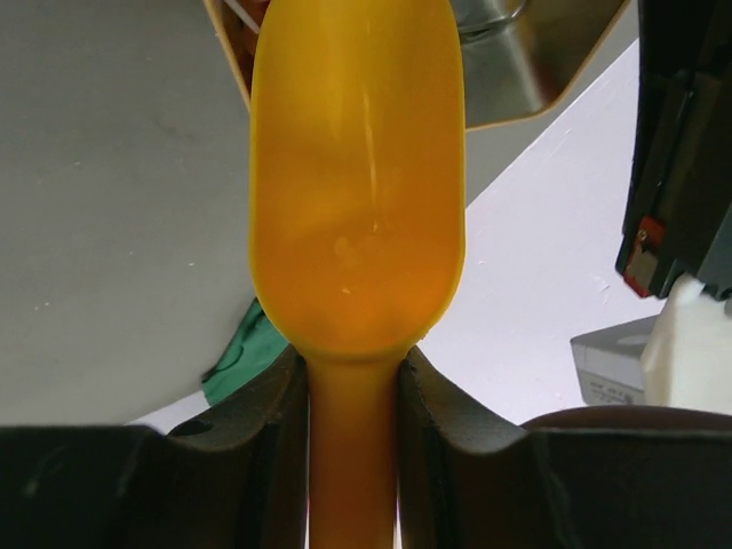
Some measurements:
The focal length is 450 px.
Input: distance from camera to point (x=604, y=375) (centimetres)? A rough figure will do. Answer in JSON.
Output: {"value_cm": 13}
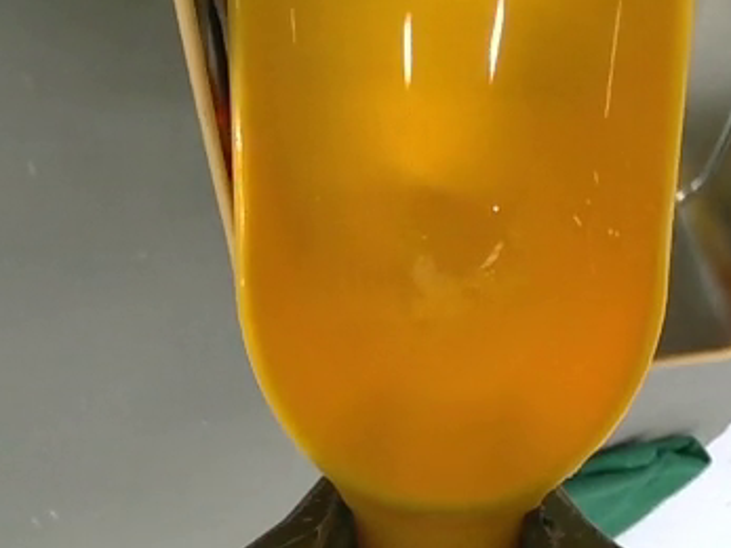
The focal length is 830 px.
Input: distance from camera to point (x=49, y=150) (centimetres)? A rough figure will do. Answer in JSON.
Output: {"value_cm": 16}
